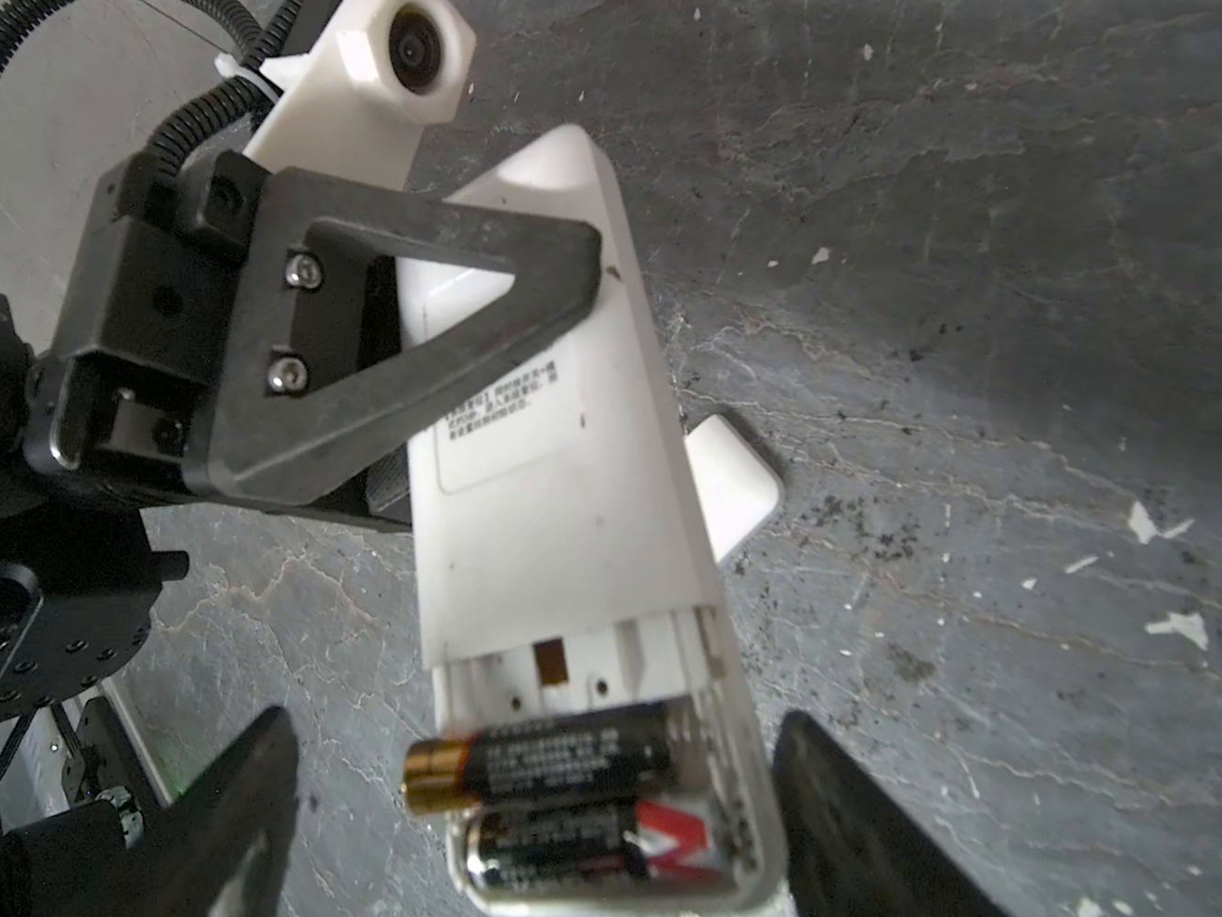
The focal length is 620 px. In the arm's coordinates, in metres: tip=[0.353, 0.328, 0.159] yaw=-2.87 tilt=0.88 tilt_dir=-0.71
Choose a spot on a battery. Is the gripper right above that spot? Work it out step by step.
Battery: pixel (590, 756)
Where the gripper would land: (531, 737)
Error right in the image: about 0.009 m
Error up in the image: about 0.000 m
Image right, in the arm's axes = (cos(yaw), sin(yaw)) = (cos(-2.87), sin(-2.87)) = (-0.963, -0.268)
Image up, in the arm's axes = (-sin(yaw), cos(yaw)) = (0.268, -0.963)
Move = error right * image right + error up * image up = 0.009 * (-0.963, -0.268) + 0.000 * (0.268, -0.963) = (-0.009, -0.002) m
Goal = tip + move = (0.353, 0.328) + (-0.009, -0.002) = (0.344, 0.326) m
Length of the move = sqrt((-0.009)^2 + (-0.002)^2) = 0.009 m
Lined up (within 0.02 m)? 0.009 < 0.02, so yes
